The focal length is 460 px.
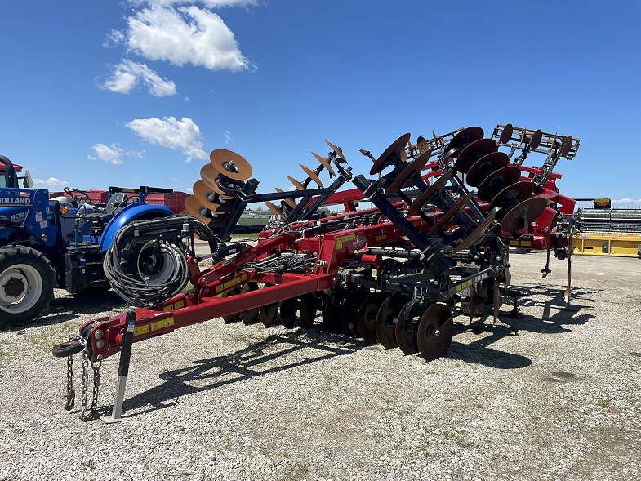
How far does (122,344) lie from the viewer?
140 inches

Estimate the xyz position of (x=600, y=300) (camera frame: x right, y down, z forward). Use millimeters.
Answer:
(5301, 1144, 8681)

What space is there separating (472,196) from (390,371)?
6.50 feet

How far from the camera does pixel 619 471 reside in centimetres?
281

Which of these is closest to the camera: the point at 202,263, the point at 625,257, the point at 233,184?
the point at 233,184

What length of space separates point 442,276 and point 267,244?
7.21 feet

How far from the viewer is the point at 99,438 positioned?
3.16m

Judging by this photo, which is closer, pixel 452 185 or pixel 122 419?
pixel 122 419

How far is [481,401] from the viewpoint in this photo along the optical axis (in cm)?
384

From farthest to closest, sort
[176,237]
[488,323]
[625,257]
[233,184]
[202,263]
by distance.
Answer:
[625,257], [202,263], [488,323], [233,184], [176,237]

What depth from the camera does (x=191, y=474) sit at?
2767 mm

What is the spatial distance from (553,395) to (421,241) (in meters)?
1.93

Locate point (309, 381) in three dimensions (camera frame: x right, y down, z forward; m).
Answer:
(-0.10, 1.32, 4.29)

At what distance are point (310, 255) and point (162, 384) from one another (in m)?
2.49

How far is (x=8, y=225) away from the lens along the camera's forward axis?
6.74m

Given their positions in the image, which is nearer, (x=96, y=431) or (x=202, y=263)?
(x=96, y=431)

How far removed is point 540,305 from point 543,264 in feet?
26.5

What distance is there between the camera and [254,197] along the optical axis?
5727 millimetres

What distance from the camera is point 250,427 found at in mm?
3367

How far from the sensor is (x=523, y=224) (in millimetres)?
4893

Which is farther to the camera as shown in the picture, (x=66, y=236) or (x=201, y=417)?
(x=66, y=236)

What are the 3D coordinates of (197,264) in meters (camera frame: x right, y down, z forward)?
(-1.27, 0.24, 4.74)

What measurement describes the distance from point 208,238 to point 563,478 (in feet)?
12.1
